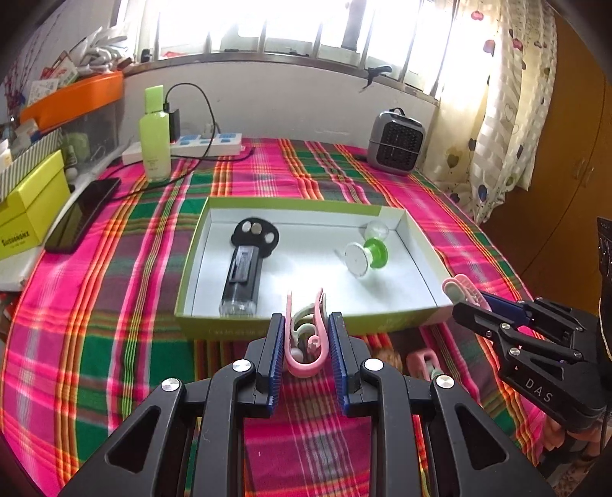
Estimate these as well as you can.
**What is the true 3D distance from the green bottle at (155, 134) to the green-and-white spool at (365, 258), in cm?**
The distance is about 33.3 cm.

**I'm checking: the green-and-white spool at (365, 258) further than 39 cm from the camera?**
no

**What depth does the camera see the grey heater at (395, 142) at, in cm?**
About 41.6 cm.

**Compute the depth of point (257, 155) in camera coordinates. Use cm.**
Point (257, 155) sits about 41.7 cm away.

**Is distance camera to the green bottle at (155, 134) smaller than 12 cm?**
no

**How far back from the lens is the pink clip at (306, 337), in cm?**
It's roughly 11.0 cm from the lens.

